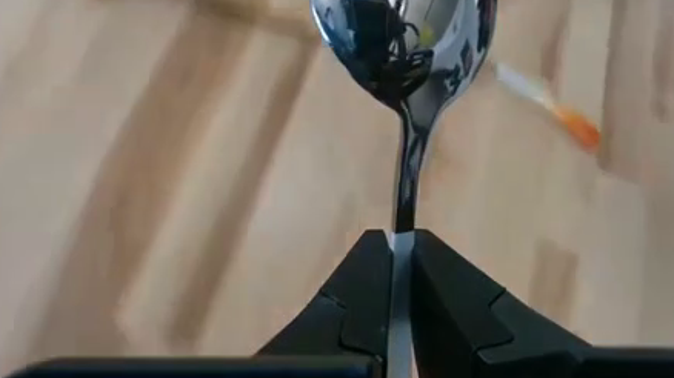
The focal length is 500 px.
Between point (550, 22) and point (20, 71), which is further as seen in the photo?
point (550, 22)

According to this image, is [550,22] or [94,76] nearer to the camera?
[94,76]

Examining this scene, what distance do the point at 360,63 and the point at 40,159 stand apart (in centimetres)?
24.6

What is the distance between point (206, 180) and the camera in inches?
11.53

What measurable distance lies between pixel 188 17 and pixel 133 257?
0.158 metres

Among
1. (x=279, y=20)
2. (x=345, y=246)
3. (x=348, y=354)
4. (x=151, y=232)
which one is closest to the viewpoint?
(x=348, y=354)

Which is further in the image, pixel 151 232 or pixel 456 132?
pixel 456 132

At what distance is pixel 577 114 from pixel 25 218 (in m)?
0.372

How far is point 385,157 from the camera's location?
0.324 metres

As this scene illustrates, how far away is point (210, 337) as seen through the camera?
0.267m

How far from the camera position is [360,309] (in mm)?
70

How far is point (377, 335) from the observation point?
0.063 m

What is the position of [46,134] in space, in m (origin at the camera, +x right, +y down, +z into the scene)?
(-0.162, -0.031, 0.280)

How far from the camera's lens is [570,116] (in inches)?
14.62

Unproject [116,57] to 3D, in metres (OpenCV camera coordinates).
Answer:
(-0.134, -0.080, 0.303)

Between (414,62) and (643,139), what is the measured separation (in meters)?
0.365

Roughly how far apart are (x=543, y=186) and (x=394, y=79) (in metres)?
0.285

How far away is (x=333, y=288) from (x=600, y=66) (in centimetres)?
40.1

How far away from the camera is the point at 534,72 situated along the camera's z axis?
1.235 ft

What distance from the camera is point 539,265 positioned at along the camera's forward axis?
32.6 cm

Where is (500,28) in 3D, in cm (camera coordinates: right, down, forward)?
(12.9, -12.6, 38.2)

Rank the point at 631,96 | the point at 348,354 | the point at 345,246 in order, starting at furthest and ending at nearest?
1. the point at 631,96
2. the point at 345,246
3. the point at 348,354

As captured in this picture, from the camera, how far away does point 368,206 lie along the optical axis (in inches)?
12.24
